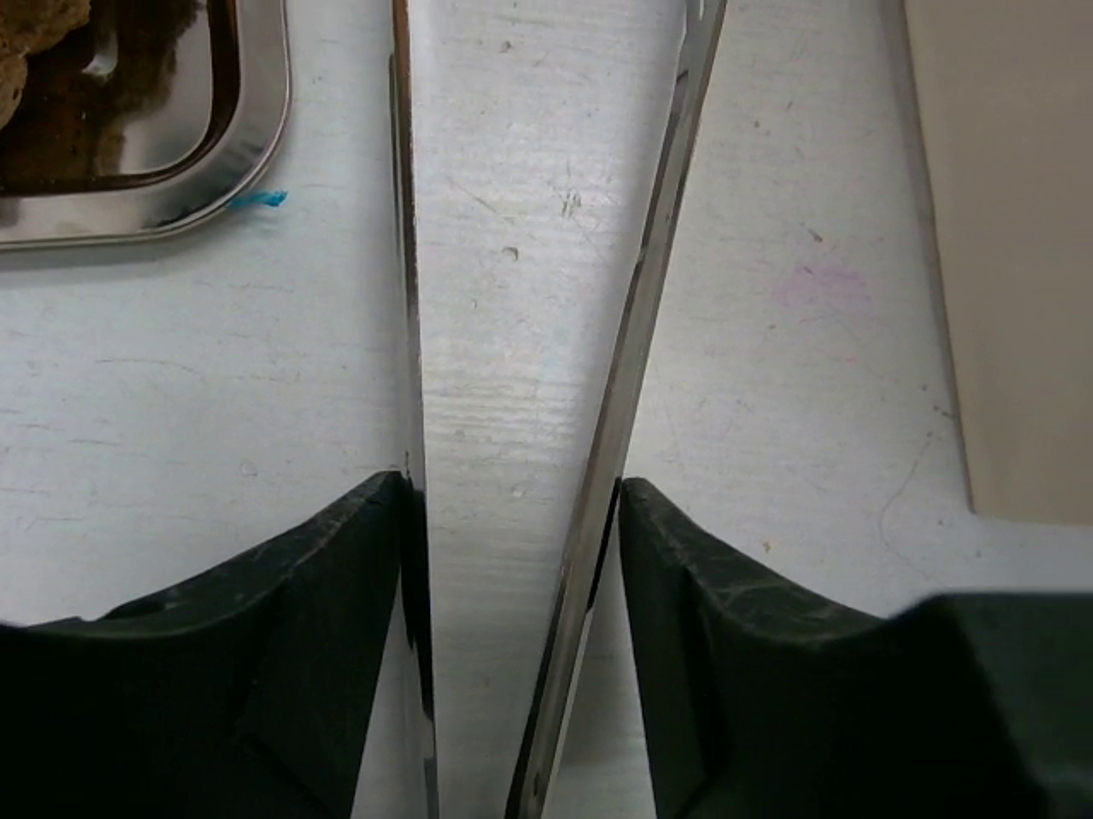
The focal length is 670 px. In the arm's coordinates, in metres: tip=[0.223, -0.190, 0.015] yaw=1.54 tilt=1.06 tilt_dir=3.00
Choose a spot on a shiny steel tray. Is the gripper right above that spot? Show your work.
Shiny steel tray: pixel (154, 115)
Spot straight below the gripper: (505, 492)
Error right in the picture ≈ -0.084 m
Error up in the picture ≈ 0.085 m
Picture right, in the arm's axes = (cos(yaw), sin(yaw)) = (cos(1.54), sin(1.54)) = (0.031, 1.000)
Picture up, in the arm's axes = (-sin(yaw), cos(yaw)) = (-1.000, 0.031)
Move = error right * picture right + error up * picture up = -0.084 * (0.031, 1.000) + 0.085 * (-1.000, 0.031) = (-0.088, -0.081) m
Target = tip + move = (0.223, -0.190) + (-0.088, -0.081) = (0.135, -0.271) m
Length of the move = sqrt((-0.088)^2 + (-0.081)^2) = 0.120 m
Lined up (within 0.02 m)? 0.120 >= 0.02, so no
